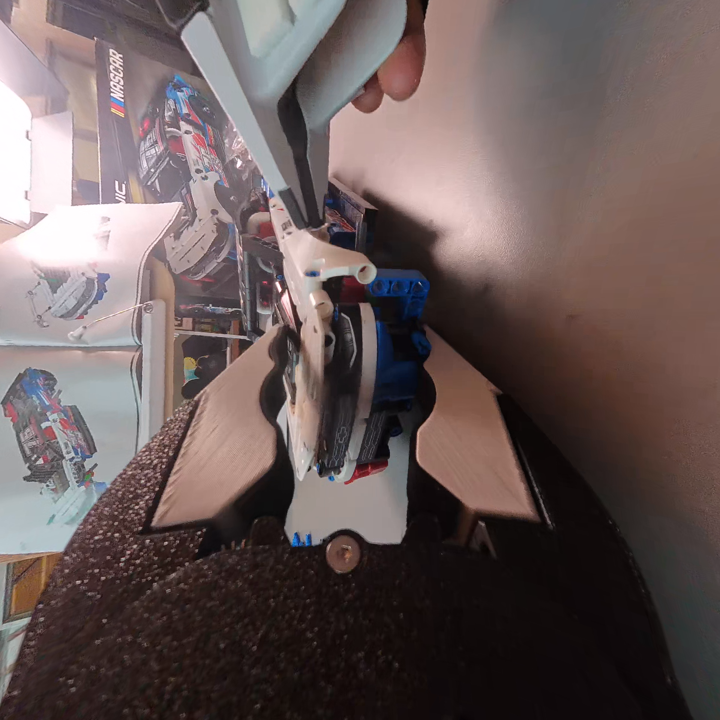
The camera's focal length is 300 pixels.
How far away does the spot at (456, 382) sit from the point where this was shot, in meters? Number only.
0.098
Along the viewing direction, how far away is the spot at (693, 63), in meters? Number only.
0.069
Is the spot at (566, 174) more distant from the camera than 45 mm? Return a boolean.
true
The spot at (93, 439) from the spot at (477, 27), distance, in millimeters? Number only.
495
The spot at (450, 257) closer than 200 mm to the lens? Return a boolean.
true
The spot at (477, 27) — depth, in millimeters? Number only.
125
